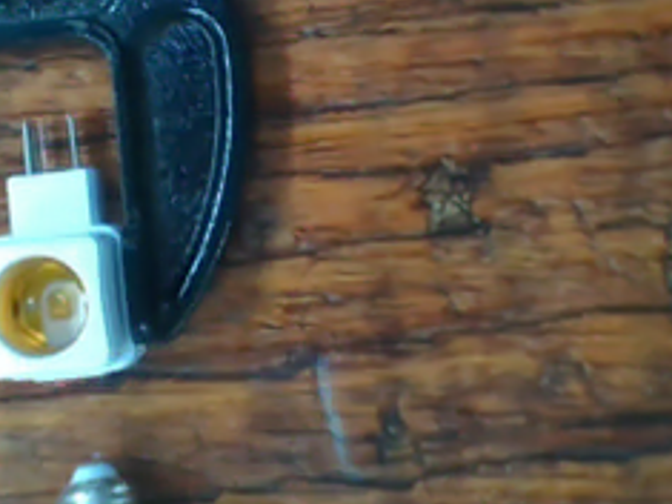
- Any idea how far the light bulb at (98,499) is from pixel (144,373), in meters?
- 0.043 meters
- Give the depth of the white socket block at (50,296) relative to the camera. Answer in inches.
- 15.2 inches
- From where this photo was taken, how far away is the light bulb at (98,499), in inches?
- 15.6 inches
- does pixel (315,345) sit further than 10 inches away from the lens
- Yes
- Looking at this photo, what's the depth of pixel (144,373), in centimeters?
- 41.6 centimeters
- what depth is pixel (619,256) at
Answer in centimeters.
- 40.8 centimeters
